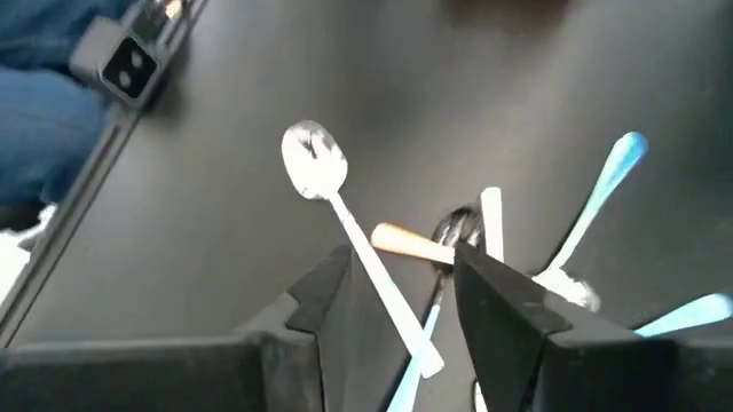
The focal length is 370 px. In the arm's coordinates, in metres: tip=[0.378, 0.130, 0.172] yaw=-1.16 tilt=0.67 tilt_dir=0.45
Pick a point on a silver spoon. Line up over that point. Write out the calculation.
Silver spoon: pixel (316, 166)
Going straight down, the gripper lands at: (388, 298)
Gap right in the picture ~ -0.052 m
Gap up in the picture ~ 0.096 m
Picture right, in the arm's axes = (cos(yaw), sin(yaw)) = (cos(-1.16), sin(-1.16)) = (0.399, -0.917)
Picture up, in the arm's axes = (-sin(yaw), cos(yaw)) = (0.917, 0.399)
Move = gap right * picture right + gap up * picture up = -0.052 * (0.399, -0.917) + 0.096 * (0.917, 0.399) = (0.067, 0.086) m
Target = tip + move = (0.378, 0.130) + (0.067, 0.086) = (0.445, 0.216) m
Distance to move = sqrt(0.067**2 + 0.086**2) = 0.109 m
Lined up to begin with (within 0.02 m)? 0.109 >= 0.02, so no
